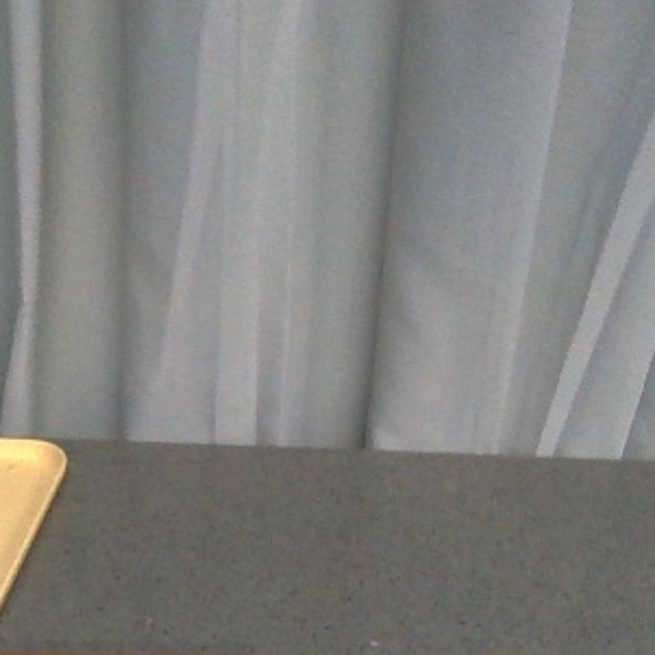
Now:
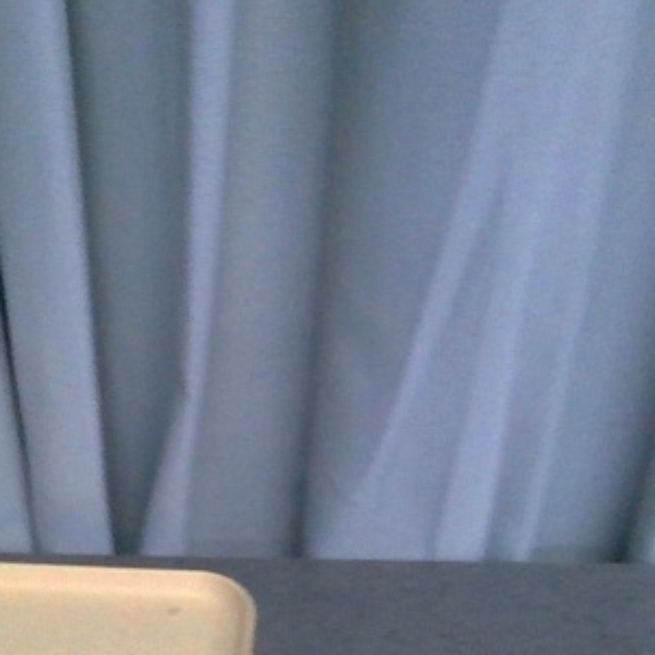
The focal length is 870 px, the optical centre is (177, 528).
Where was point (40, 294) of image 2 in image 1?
out of view
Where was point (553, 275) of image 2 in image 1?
[275, 219]
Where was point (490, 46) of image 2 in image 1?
[199, 53]
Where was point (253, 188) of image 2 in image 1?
[65, 149]
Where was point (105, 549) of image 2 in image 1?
out of view
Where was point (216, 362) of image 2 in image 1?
[47, 280]
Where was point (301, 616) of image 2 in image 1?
[106, 474]
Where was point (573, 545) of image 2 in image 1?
[324, 438]
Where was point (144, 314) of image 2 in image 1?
out of view
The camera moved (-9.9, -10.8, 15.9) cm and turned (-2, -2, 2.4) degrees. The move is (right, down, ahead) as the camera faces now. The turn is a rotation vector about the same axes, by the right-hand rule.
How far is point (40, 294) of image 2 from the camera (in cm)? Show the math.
Match in image 1: out of view, so can't triangulate
Estimated depth ≈ 42.9 cm
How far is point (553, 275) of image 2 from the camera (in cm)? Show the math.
Match in image 1: (275, 219)
Lens distortion: small
Without the rotation = (275, 219) rotated by (2, 2, -2.4) degrees = (293, 178)
Shift in x = 293 - 553 = -260 px
Pixels from centre = 293 - 177 = 116 px
Depth = (focal length × move right - pixels from centre × move ahead) / shift = (870 × (-9.9) - 116 × 15.9) / (-260) = (-8613 - 1844.4) / (-260) = -10457.4 / (-260) = 40.2 cm
